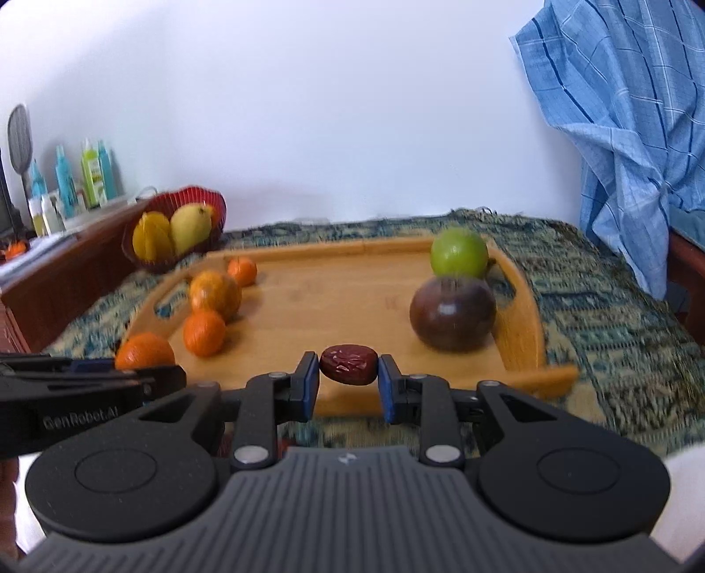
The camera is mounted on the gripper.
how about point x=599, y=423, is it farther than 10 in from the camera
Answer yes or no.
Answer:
No.
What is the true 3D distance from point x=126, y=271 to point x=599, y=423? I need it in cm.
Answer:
Approximately 75.2 cm.
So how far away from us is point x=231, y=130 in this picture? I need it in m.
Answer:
Approximately 0.659 m.
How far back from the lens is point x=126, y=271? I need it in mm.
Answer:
Approximately 564 mm.
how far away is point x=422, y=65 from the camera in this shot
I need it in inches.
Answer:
Approximately 21.7 in.
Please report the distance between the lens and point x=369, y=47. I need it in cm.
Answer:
Approximately 54.7 cm.
